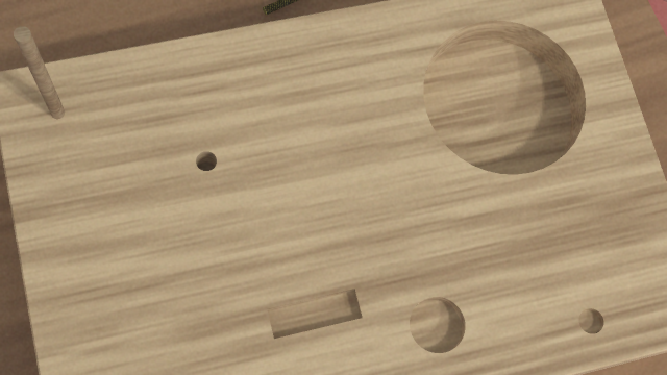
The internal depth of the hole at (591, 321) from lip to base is 0.3 centimetres.
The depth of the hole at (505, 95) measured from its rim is 1.4 centimetres.
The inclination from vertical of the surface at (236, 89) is 90°.
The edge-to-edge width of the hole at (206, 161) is 0.6 centimetres.
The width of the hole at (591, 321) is 0.7 centimetres.
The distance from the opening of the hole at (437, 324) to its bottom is 0.5 centimetres.
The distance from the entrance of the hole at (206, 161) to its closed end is 1.0 centimetres.
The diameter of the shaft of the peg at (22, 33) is 0.4 centimetres.
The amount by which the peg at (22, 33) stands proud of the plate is 5.2 centimetres.
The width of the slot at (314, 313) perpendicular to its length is 0.9 centimetres.
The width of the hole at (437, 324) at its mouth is 1.6 centimetres.
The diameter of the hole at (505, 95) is 5.1 centimetres.
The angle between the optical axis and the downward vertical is 18°.
